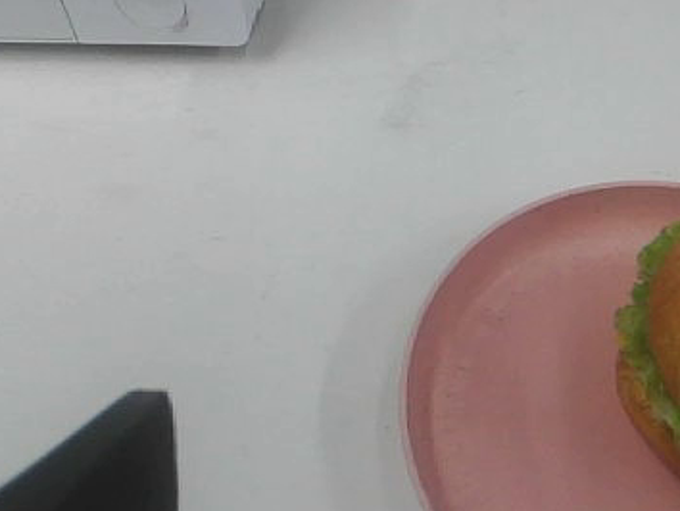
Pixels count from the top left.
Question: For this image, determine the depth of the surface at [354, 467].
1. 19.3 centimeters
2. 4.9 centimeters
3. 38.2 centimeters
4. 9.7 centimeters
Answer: 3

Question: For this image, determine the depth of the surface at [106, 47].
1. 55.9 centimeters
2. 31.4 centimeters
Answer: 1

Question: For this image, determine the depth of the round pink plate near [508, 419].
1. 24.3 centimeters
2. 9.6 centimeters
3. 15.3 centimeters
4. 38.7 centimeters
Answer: 4

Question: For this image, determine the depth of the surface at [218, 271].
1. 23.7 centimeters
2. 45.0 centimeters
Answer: 2

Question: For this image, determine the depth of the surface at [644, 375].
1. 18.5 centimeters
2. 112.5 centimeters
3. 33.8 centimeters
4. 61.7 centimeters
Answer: 3

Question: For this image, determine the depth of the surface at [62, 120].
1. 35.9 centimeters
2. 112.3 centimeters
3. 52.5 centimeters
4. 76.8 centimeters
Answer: 3

